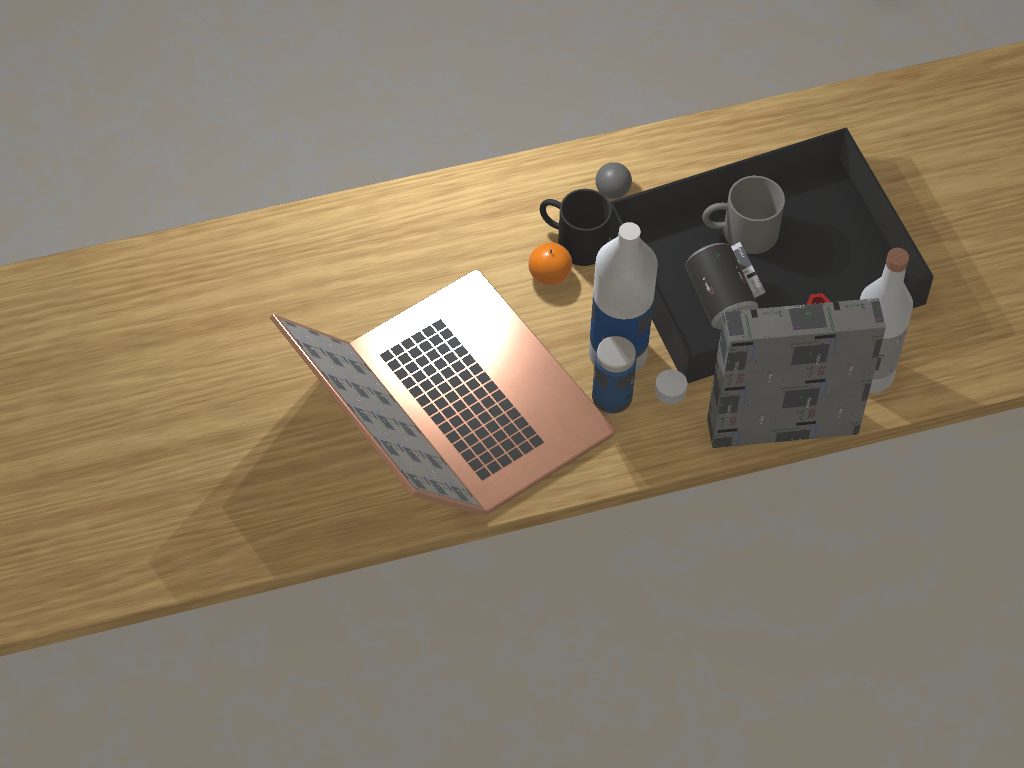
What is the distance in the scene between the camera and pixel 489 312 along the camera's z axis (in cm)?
378.6

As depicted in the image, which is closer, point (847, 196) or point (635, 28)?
point (847, 196)

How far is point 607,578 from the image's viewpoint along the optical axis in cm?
431.5

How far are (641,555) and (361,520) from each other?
860 millimetres

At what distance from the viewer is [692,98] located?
4872mm

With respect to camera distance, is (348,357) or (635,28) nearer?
(348,357)

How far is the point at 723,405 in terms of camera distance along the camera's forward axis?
357.9 centimetres

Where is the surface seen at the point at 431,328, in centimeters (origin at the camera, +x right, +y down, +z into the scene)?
(-12.0, -8.3, 376.8)

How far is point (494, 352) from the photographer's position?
3.748 m

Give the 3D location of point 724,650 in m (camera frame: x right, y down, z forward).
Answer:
(0.358, 0.450, 4.246)

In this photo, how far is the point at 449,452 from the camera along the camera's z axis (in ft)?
11.993

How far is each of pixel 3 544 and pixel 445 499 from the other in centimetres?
63.9

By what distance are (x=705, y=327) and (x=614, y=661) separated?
0.718 metres

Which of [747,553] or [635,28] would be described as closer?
[747,553]

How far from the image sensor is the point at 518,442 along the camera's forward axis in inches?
144.29

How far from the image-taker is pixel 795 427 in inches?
143.94

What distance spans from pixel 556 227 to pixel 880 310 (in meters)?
0.602
